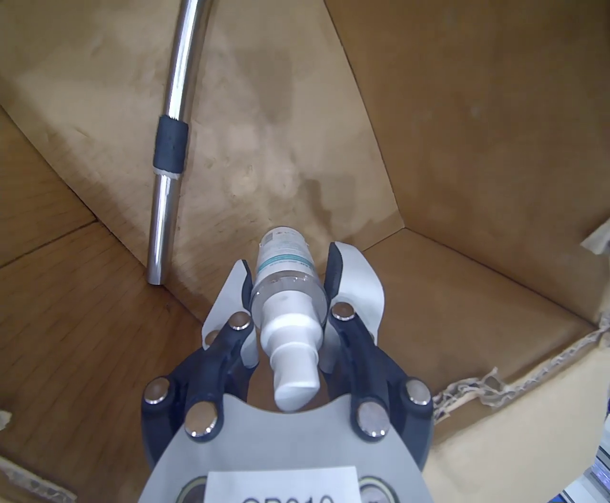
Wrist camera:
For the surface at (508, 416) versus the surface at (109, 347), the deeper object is the surface at (109, 347).
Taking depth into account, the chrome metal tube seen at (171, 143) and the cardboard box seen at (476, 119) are 0.169 m apart.
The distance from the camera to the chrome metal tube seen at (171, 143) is 0.147 m.
